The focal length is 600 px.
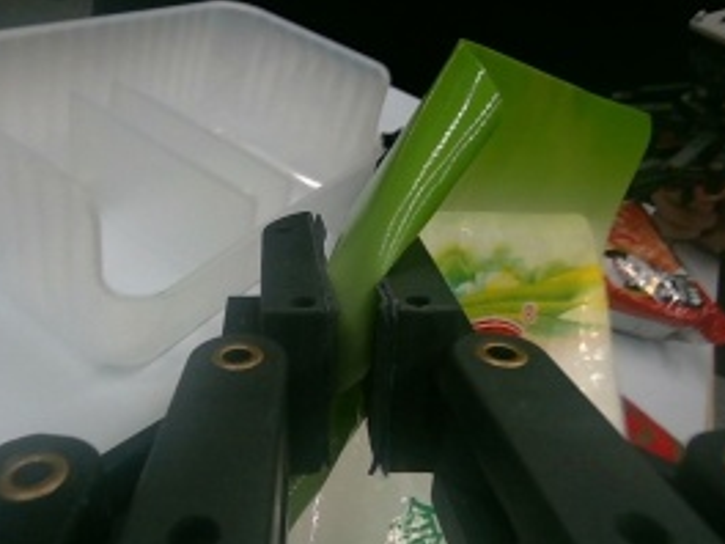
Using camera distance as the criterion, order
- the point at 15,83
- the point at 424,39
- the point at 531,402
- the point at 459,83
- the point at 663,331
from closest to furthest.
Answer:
the point at 531,402
the point at 459,83
the point at 15,83
the point at 663,331
the point at 424,39

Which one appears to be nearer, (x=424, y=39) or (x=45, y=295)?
(x=45, y=295)

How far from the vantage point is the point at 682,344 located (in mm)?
415

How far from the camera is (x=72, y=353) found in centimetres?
24.7

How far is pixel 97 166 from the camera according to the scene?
302 mm

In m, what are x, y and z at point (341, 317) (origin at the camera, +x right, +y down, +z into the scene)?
(-0.004, 0.007, 0.095)

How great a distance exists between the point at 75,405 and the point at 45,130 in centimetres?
14.8

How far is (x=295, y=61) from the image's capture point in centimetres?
38.5

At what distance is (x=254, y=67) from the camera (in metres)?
0.398

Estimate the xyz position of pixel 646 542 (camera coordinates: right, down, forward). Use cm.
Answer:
(2.4, 2.3, 5.3)

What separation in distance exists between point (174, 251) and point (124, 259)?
0.026m

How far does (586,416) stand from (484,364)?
0.013 m

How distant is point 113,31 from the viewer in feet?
1.005

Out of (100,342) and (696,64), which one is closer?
(100,342)

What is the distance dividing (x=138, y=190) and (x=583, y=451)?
0.277 meters

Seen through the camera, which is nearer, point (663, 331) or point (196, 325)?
point (196, 325)

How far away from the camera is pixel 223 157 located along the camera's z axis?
0.293 m

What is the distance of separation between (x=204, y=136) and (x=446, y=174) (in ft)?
0.725

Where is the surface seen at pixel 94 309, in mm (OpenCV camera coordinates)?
(-102, 14, 216)

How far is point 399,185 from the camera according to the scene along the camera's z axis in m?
0.099

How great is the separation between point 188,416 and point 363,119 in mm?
335

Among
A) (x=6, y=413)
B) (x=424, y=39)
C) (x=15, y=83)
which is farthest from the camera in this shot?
(x=424, y=39)

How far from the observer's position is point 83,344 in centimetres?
23.5
